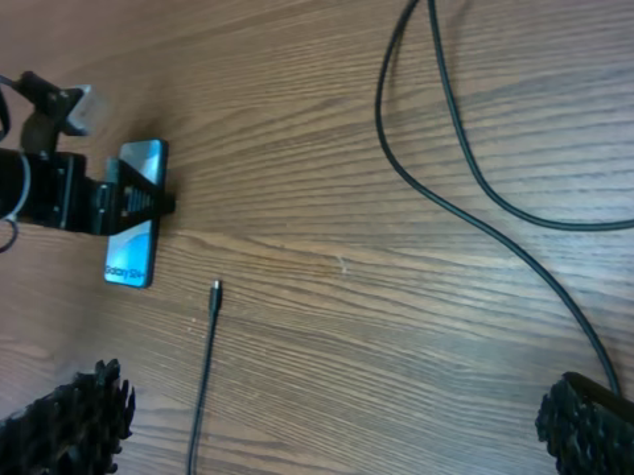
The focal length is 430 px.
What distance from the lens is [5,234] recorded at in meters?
0.651

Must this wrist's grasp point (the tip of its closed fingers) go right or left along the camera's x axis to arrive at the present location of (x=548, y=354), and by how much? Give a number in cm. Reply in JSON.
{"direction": "right", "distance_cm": 13.4}

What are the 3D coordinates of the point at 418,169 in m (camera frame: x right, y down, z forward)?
(0.074, -0.049, 0.308)

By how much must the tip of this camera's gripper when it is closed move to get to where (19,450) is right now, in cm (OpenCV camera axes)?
(-5.0, -0.3, -2.8)

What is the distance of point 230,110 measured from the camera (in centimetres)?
42.0

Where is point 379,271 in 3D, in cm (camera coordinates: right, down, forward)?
(4.7, 2.5, 31.6)

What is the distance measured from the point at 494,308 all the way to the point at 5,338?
2.133 feet

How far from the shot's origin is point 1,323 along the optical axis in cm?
62.6

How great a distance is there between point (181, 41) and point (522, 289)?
1.398 ft

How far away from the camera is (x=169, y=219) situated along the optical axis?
1.484 feet

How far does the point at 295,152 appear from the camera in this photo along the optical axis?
1.217 ft

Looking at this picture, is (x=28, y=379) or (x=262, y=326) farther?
(x=28, y=379)

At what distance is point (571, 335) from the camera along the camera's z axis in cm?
24.4

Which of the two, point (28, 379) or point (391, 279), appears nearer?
point (391, 279)

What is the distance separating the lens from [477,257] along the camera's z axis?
0.278m

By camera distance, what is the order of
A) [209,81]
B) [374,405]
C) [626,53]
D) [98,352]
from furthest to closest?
[98,352] → [209,81] → [374,405] → [626,53]

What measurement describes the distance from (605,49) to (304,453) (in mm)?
351

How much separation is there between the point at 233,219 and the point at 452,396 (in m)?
0.241

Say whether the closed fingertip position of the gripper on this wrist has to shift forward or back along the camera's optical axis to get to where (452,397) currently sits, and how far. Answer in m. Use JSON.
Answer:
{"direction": "forward", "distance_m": 0.183}

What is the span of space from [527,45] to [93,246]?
49.5cm

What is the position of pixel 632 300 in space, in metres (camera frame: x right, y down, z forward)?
(0.178, 0.036, 0.229)

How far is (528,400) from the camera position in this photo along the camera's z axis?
0.252 m

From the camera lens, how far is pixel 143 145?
0.472 metres

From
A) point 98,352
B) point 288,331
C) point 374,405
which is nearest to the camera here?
point 374,405

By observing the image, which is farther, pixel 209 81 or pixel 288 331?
pixel 209 81

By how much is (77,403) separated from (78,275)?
1.687ft

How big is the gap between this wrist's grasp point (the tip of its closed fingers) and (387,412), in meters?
0.229
